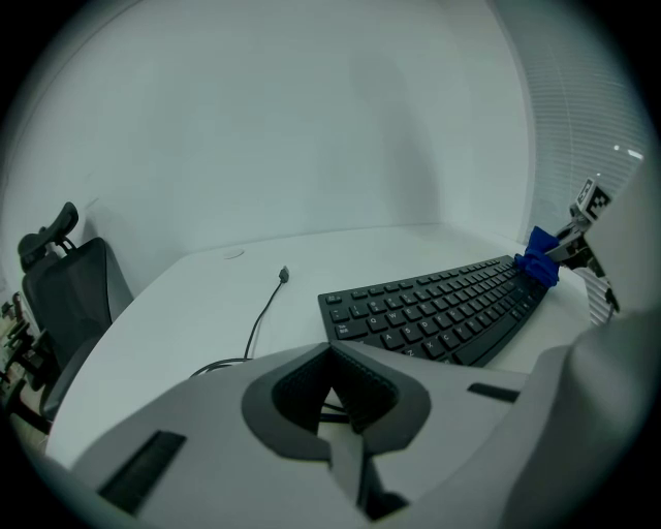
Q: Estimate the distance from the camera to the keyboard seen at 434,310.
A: About 13.3 centimeters
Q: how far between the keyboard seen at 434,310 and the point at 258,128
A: About 47.3 centimeters
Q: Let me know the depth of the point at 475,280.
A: About 15.9 centimeters
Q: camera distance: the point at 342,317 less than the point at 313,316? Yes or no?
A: Yes
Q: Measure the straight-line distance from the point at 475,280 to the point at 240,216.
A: About 47.2 centimeters
